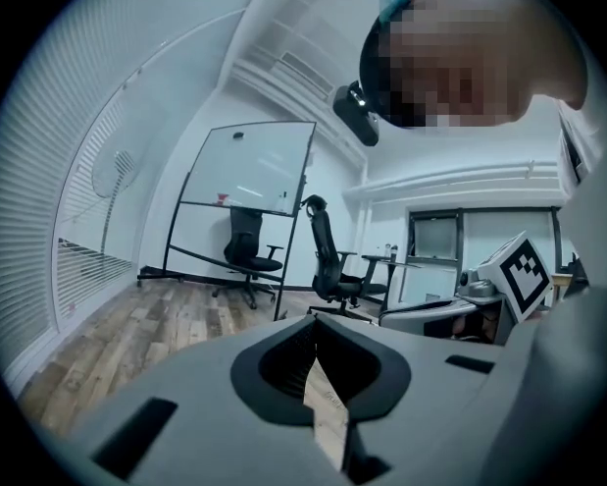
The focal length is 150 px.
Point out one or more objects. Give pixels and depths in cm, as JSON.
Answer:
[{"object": "whiteboard", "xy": [250, 171], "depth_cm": 107.8}]

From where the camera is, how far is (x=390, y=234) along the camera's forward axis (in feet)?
7.857

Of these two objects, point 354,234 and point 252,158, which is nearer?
point 252,158

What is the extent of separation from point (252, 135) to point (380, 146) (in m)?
2.811

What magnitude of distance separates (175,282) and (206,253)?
1.562 feet

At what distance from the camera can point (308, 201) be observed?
3.979ft

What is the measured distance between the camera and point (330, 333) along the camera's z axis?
8.6cm

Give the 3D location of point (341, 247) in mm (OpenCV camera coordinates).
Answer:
(743, 96, 2815)

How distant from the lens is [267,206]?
1003 mm

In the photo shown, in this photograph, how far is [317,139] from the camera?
8.037 feet

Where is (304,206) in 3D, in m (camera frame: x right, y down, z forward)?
(0.015, -0.591, 2.361)

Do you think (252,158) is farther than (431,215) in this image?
No

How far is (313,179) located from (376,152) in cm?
167.3

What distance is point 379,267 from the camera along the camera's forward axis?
2459mm

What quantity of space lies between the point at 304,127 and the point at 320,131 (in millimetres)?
1478

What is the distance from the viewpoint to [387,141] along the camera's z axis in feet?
8.189

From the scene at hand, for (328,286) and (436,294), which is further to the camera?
(436,294)

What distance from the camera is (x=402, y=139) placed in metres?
2.223
